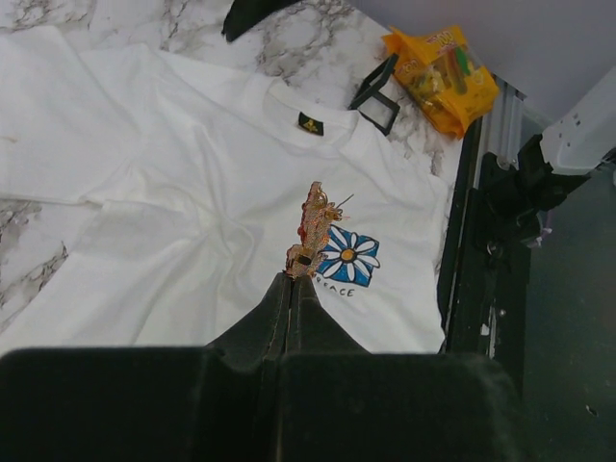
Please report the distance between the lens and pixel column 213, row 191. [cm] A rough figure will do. ~42 cm.
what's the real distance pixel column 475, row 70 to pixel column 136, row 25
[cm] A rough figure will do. ~53 cm.
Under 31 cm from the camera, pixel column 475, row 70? No.
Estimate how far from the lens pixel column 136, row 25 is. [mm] ~480 mm.
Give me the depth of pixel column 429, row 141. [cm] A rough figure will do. ~62 cm.
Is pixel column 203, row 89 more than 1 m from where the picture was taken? No.
